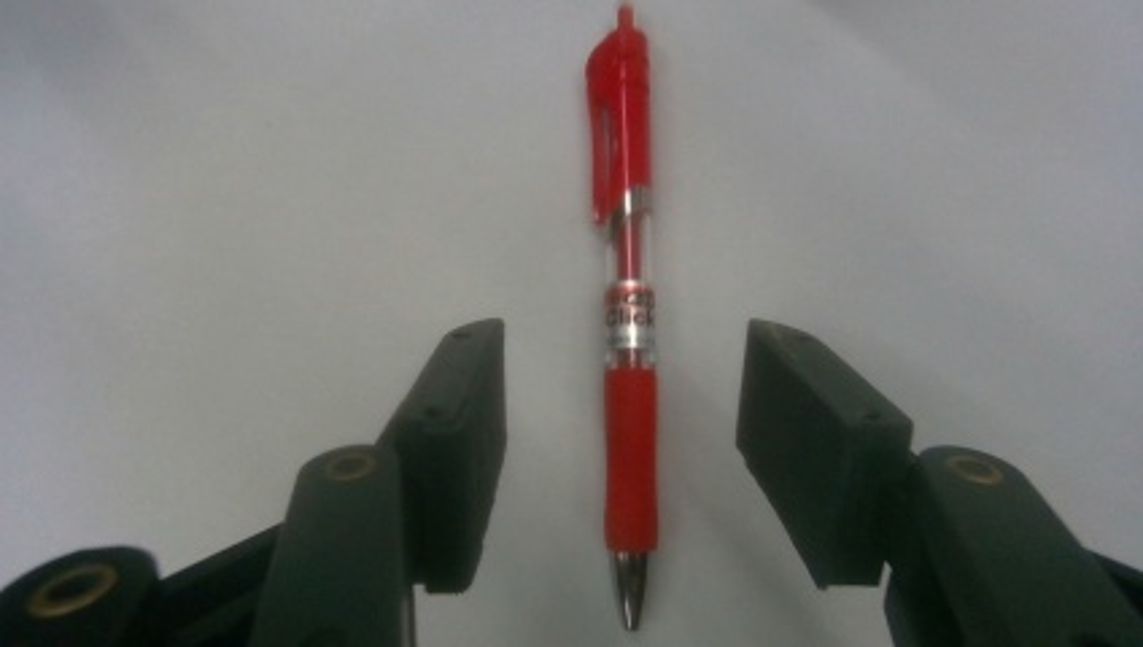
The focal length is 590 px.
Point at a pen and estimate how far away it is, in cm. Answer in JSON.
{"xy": [615, 63], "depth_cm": 14.6}
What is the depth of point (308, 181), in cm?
16.0
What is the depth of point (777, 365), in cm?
8.7
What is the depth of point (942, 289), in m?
0.136
